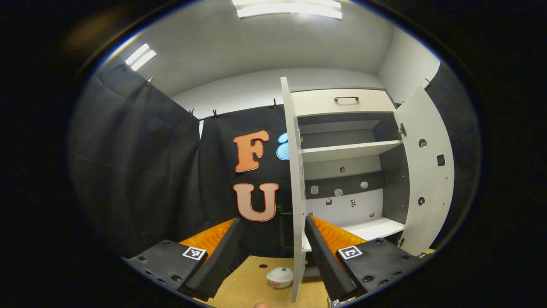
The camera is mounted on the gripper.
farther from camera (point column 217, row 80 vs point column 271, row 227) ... Point column 217, row 80.
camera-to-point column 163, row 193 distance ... 62.7 cm.
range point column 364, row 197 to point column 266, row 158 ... 67.4 cm.
